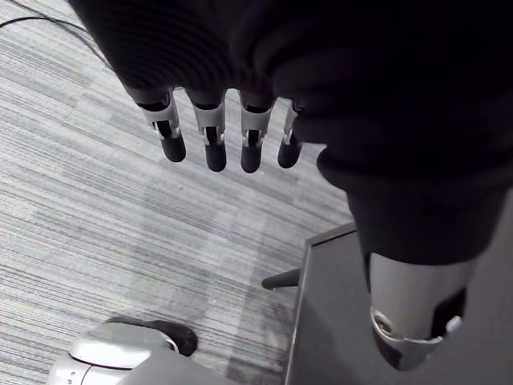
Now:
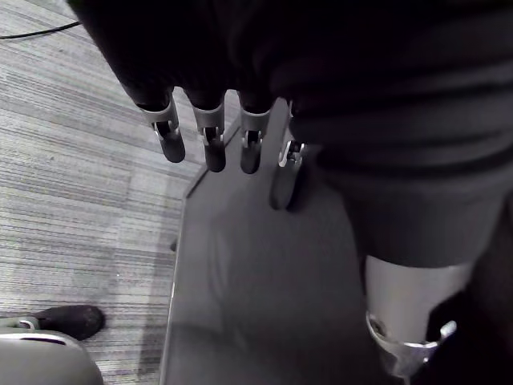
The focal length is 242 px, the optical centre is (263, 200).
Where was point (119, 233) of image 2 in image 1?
[220, 261]
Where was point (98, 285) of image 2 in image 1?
[197, 307]
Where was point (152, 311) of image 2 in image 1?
[238, 344]
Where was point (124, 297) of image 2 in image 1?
[217, 324]
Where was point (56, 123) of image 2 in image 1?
[188, 159]
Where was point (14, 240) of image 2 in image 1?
[142, 252]
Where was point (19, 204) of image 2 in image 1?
[151, 223]
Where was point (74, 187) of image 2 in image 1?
[193, 214]
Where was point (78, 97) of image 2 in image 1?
hidden
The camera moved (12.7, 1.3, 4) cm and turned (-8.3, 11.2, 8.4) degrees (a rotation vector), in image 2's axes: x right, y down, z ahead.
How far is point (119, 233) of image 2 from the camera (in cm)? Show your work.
In image 1: (220, 261)
Lens distortion: small
With the camera's turn undone = (220, 261) rotated by (8.3, -11.2, -8.4) degrees = (178, 236)
Parallax in x = 178 - 119 = 59 px
Pixels from centre = 178 - 263 = -85 px
Depth = (focal length * move right - pixels from centre * move ahead) / parallax = (242 * 12.7 - (-85) * 4) / 59 = (3073.4 - (-340)) / 59 = 3413.4 / 59 = 57.9 cm
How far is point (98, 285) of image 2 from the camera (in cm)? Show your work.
In image 1: (197, 307)
Lens distortion: small
With the camera's turn undone = (197, 307) rotated by (8.3, -11.2, -8.4) degrees = (163, 285)
Parallax in x = 163 - 98 = 65 px
Pixels from centre = 163 - 263 = -100 px
Depth = (focal length * move right - pixels from centre * move ahead) / parallax = (242 * 12.7 - (-100) * 4) / 65 = (3073.4 - (-400)) / 65 = 3473.4 / 65 = 53.4 cm
